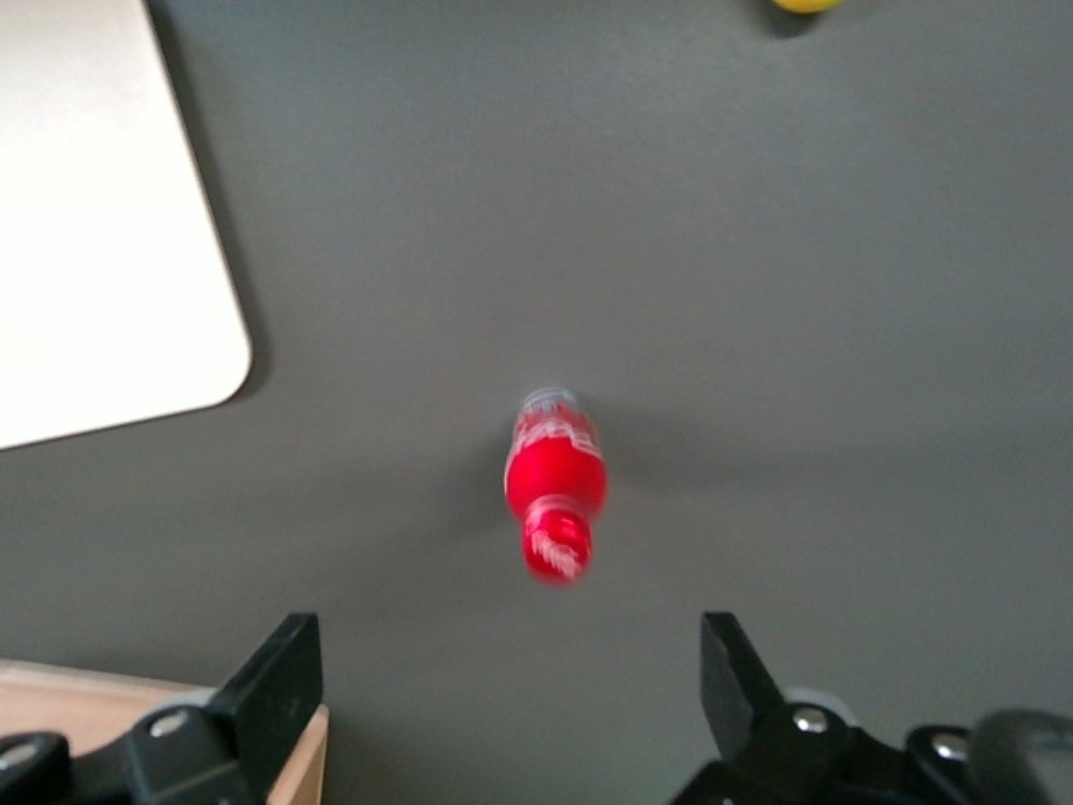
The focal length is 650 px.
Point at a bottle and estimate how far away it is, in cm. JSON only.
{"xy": [557, 473], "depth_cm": 28.6}
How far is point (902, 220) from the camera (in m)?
0.392
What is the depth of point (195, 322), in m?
0.397
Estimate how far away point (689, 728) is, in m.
0.465
